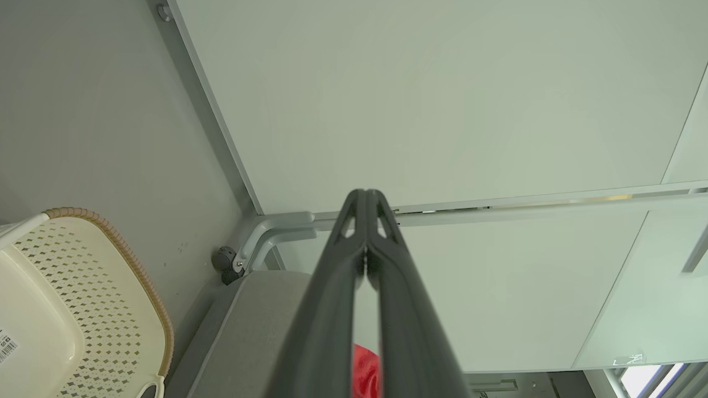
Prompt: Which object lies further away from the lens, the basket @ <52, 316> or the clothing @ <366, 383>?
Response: The clothing is further.

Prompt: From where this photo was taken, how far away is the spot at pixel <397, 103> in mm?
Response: Looks like 706 mm.

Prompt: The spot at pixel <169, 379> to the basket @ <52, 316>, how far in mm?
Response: Roughly 275 mm.

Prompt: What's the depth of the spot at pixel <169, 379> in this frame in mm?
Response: I'd say 611 mm.

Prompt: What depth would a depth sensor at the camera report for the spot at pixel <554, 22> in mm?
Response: The depth is 571 mm.

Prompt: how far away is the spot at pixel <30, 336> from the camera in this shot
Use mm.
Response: I'd say 398 mm.

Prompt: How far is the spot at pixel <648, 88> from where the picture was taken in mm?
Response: I'd say 628 mm.

